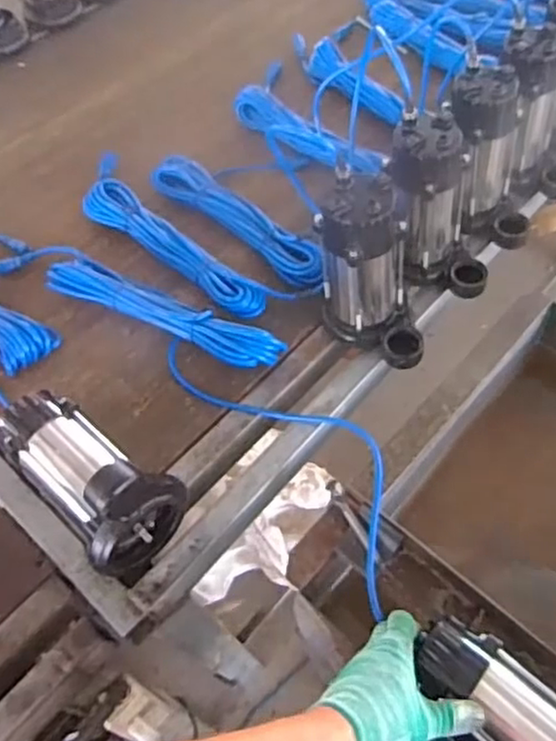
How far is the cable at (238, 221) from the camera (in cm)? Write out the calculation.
Edges: (158, 165), (323, 279)
Real size ≈ 31.8 cm
Apparent size = √((323 - 158)² + (279 - 165)²) = 201 px
Focal length ≈ 650 px
Depth = focal length × real size / apparent size = 650 × 31.8 / 201 = 102.8 cm
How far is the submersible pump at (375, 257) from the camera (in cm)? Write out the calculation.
Edges: (361, 173), (391, 367)
Real size ≈ 25.0 cm
Apparent size = √((391 - 361)² + (367 - 173)²) = 196 px
Depth = focal length × real size / apparent size = 650 × 25.0 / 196 = 82.9 cm
